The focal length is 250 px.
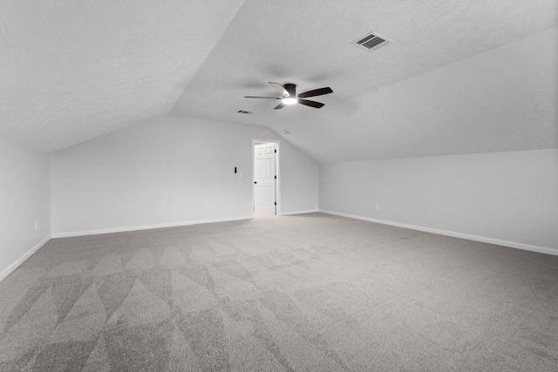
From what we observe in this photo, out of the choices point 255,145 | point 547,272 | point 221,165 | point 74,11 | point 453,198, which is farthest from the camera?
point 255,145

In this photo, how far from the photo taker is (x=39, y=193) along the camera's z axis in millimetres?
3979

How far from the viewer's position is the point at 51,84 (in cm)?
193

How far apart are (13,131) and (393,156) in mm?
6258

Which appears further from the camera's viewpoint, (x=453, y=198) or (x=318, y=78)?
(x=453, y=198)

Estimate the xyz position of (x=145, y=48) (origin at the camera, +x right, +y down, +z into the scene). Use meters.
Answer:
(-1.14, -1.17, 2.09)

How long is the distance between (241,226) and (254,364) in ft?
13.9

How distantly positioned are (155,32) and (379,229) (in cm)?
508

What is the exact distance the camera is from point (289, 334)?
5.83 feet

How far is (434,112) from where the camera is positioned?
12.8 feet

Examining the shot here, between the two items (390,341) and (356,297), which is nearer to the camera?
(390,341)

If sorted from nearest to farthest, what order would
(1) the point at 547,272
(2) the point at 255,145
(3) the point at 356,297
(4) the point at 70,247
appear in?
(3) the point at 356,297 → (1) the point at 547,272 → (4) the point at 70,247 → (2) the point at 255,145

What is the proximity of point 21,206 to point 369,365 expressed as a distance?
442 cm

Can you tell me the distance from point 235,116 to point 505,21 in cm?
464

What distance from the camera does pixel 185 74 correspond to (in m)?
3.17

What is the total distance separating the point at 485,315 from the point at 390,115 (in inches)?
132

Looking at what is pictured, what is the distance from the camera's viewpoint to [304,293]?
2.42 metres

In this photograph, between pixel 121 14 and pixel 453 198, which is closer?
pixel 121 14

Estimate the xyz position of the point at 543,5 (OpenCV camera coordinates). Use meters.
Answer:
(2.17, -1.48, 2.01)

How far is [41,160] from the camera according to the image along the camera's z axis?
161 inches

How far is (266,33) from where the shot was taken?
2428 mm

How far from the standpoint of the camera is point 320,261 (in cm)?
332

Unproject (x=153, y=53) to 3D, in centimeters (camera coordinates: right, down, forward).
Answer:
(-116, -123, 227)
